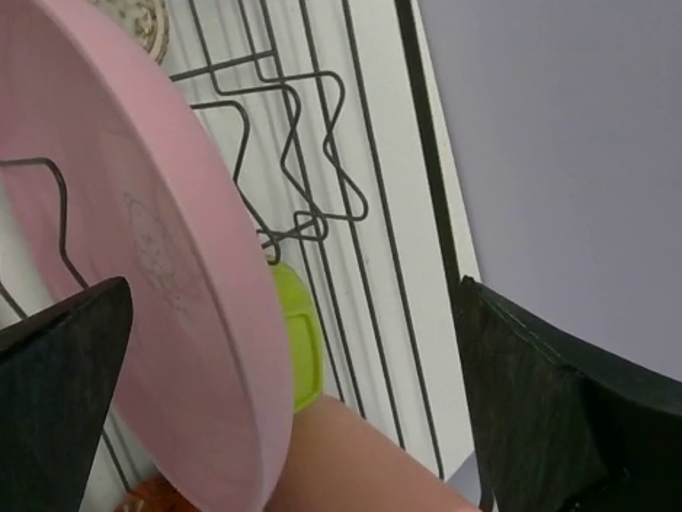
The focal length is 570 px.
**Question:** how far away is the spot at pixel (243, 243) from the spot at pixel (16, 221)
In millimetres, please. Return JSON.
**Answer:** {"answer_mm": 197}

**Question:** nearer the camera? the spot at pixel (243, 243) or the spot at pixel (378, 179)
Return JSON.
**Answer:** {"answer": "spot at pixel (243, 243)"}

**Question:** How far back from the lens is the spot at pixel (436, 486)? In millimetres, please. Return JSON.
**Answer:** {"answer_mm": 312}

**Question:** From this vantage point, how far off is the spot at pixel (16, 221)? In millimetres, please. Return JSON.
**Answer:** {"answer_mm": 272}

